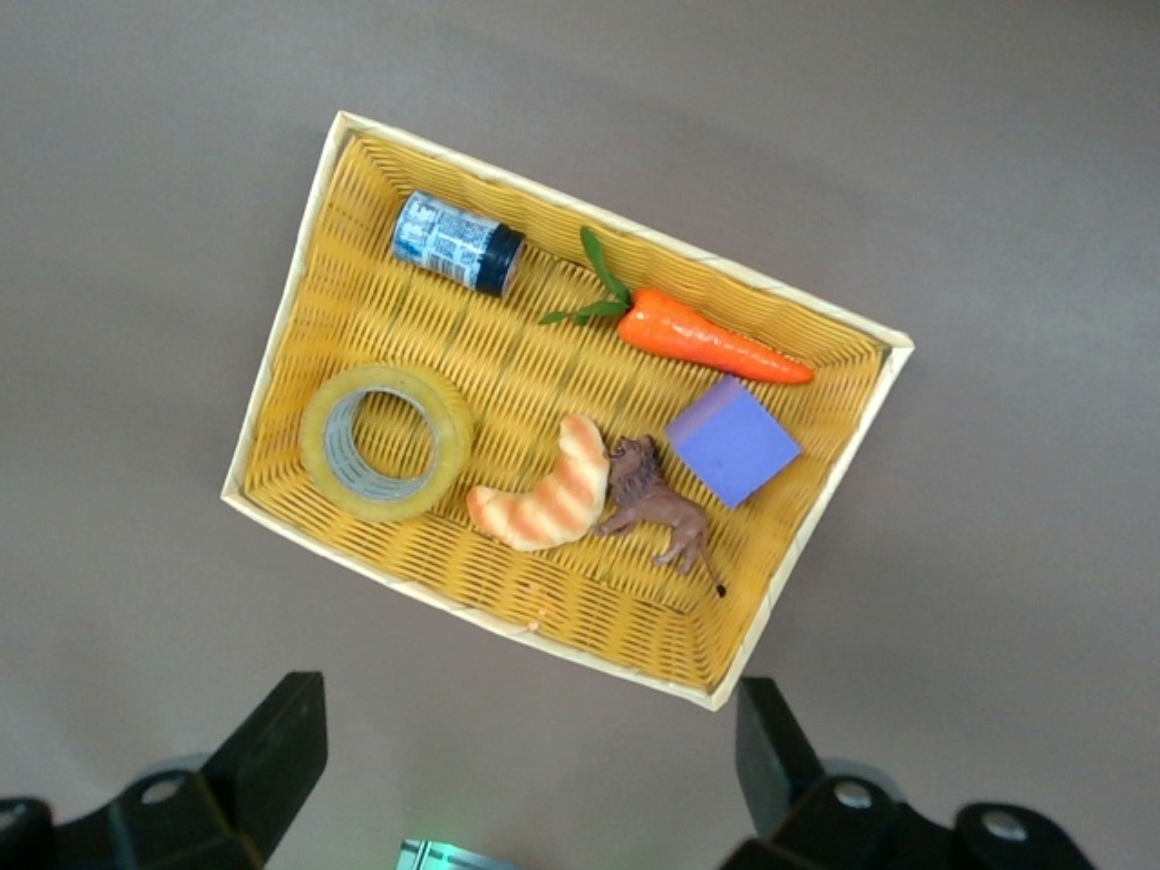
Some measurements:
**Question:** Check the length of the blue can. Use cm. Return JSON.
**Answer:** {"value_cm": 8.2}

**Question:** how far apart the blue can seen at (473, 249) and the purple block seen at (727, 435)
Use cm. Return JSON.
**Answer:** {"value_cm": 20.6}

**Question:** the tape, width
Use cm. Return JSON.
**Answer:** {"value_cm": 11.7}

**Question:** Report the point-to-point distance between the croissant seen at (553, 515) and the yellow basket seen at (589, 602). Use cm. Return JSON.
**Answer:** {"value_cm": 7.6}

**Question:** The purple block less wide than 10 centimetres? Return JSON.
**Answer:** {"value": true}

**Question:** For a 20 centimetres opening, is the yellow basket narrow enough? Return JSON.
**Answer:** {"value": false}

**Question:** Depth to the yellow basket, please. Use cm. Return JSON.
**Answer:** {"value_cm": 52.7}

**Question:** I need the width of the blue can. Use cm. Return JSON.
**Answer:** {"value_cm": 4.5}

